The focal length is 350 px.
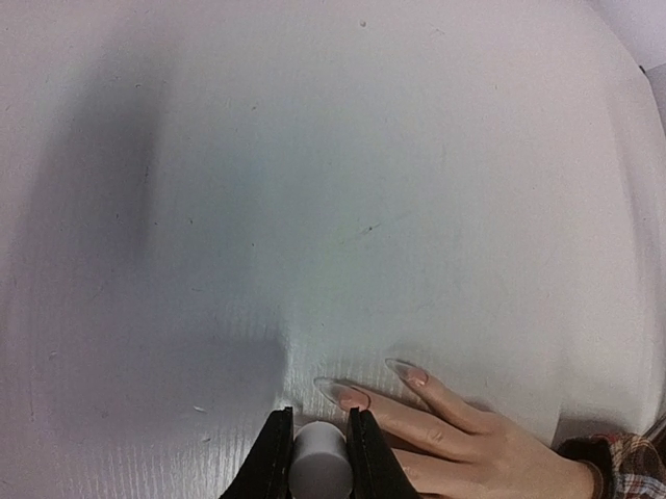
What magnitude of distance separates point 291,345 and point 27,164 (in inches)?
5.14

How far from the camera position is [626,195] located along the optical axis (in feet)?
1.024

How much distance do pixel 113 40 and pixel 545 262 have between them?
284 millimetres

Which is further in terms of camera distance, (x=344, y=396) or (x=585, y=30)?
(x=585, y=30)

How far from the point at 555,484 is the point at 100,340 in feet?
0.826

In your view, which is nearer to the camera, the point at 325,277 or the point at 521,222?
the point at 325,277

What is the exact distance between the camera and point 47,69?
10.7 centimetres

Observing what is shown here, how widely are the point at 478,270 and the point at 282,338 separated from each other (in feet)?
0.375

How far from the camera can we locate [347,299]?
0.150 metres

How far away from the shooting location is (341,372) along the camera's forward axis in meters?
0.145

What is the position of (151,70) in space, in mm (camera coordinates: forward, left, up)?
(127, 74, 74)

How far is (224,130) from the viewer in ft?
0.450

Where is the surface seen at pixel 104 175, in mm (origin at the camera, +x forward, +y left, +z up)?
(116, 84, 26)

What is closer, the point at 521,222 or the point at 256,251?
the point at 256,251

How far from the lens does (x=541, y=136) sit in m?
0.233

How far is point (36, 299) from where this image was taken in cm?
10.0

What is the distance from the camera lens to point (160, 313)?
0.119 meters
